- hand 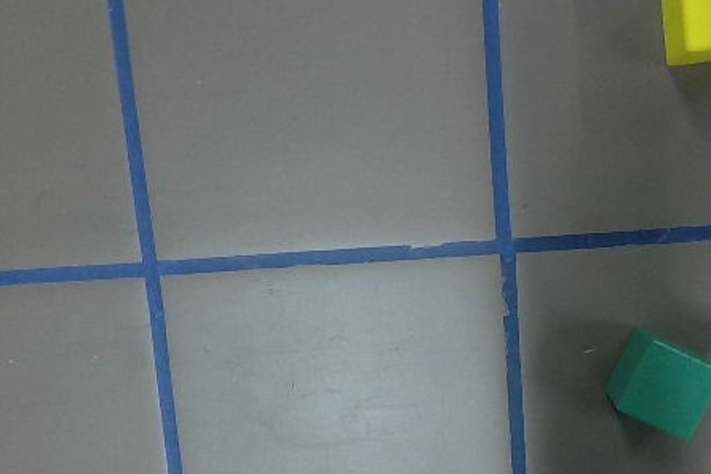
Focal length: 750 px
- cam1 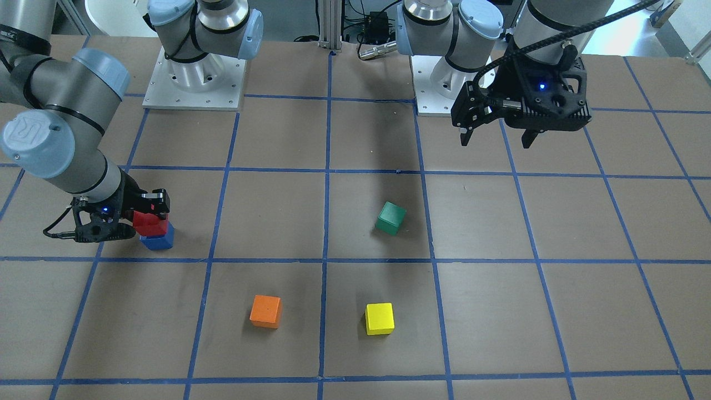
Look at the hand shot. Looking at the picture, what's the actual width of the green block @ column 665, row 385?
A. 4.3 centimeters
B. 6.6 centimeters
B. 6.6 centimeters
